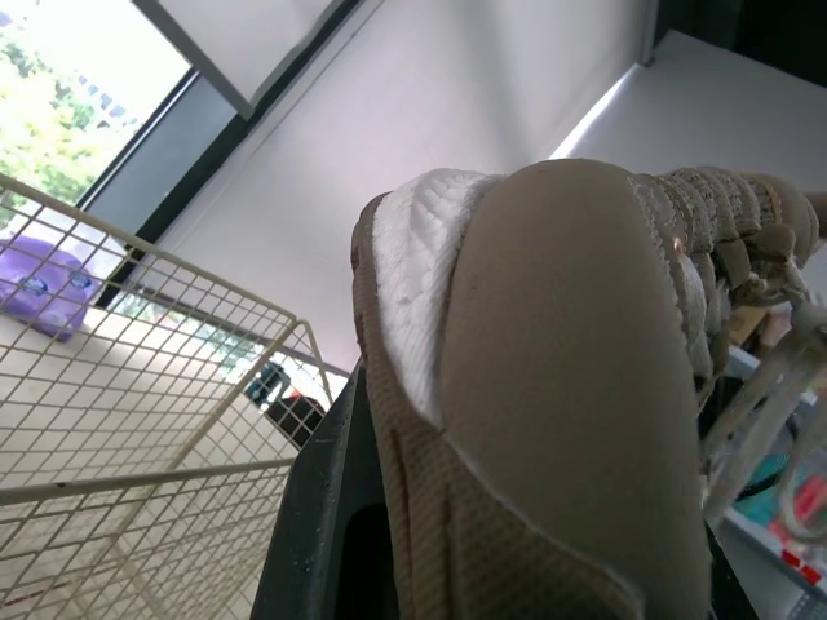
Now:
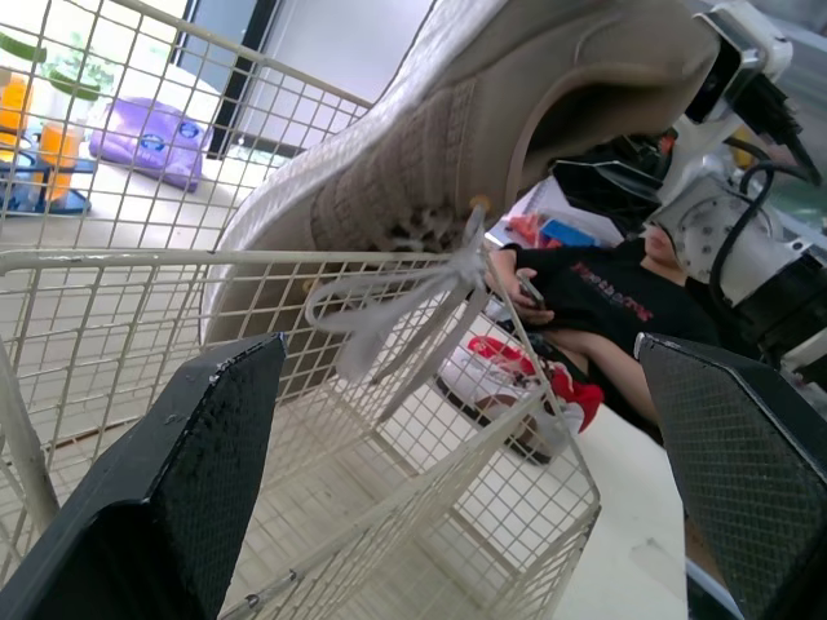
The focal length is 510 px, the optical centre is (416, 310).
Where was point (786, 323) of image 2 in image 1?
hidden
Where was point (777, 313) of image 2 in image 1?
hidden
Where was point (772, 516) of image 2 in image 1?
on the gripper
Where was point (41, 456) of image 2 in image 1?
on the gripper
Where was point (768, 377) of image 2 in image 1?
on the gripper
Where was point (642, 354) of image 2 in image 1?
on the gripper
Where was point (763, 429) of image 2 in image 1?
on the gripper
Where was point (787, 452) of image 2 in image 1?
on the gripper
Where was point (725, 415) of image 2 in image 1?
on the gripper
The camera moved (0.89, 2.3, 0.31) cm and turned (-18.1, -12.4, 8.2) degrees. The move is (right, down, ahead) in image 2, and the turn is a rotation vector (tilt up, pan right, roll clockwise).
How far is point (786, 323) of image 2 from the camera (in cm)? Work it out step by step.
In image 1: hidden, so can't triangulate
Estimated depth ~ 29.9 cm
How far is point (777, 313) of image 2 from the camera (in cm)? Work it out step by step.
In image 1: hidden, so can't triangulate
Estimated depth ~ 30.1 cm
